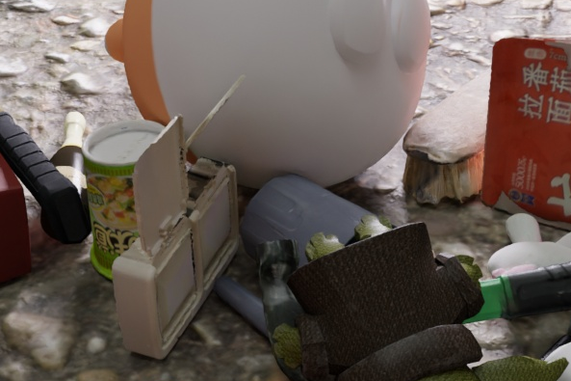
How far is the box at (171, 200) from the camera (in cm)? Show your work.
Edge pixels: (222, 96), (163, 358)
Real span: about 19.4 cm
Span in pixels = sqrt((222 - 163)^2 + (358 - 96)^2) = 269 px
Focal length: about 880 px
Depth = focal length * real span / span in pixels = 880 * 19.4 / 269 = 63.5 cm
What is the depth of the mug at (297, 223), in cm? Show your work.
Edge pixels: (327, 189), (227, 303)
Real span: about 11.6 cm
Span in pixels = sqrt((327 - 227)^2 + (303 - 189)^2) = 152 px
Depth = focal length * real span / span in pixels = 880 * 11.6 / 152 = 67.2 cm
